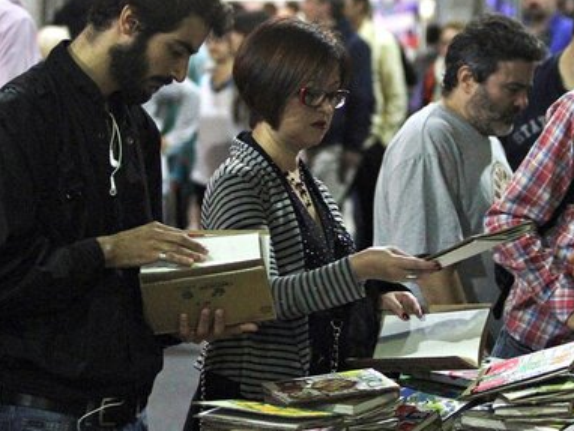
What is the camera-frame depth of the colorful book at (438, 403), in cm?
555.5
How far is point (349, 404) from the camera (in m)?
5.202
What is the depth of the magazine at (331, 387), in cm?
532.0
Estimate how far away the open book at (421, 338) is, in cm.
588.6
